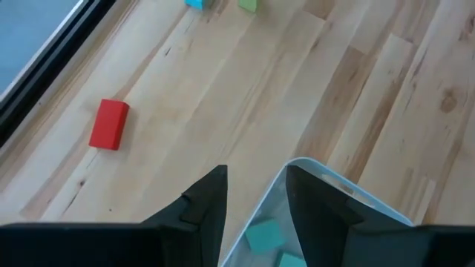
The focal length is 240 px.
Without touching the camera, which way should the red block seen at (109, 123) be moved sideways so that it's centred horizontally in the frame? -> right
Is the red block seen at (109, 123) found to the left or right of the teal block seen at (264, 236) in this wrist-cam image? -> left
Vertically in the frame, which direction is the teal block seen at (264, 236) from the red block seen at (109, 123): down or up? -> down
Assess: does a 240 mm forward motion of the gripper take the fingertips past the red block seen at (109, 123)? -> Yes.
Would the fingertips go beyond being level with the teal block seen at (264, 236) if the gripper moved 80 mm the way it points? -> No.
